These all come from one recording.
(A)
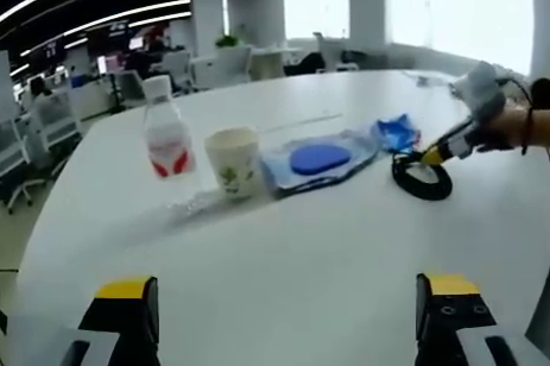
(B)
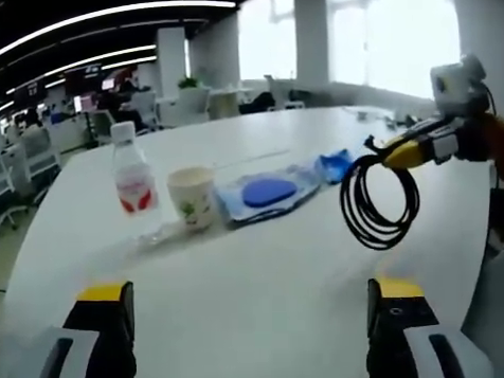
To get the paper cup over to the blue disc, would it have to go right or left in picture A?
Right
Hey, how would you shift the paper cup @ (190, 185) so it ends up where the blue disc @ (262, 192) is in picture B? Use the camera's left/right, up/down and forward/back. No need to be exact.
Right 0.10 meters / down 0.01 meters / forward 0.12 meters
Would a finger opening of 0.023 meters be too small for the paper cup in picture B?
Yes
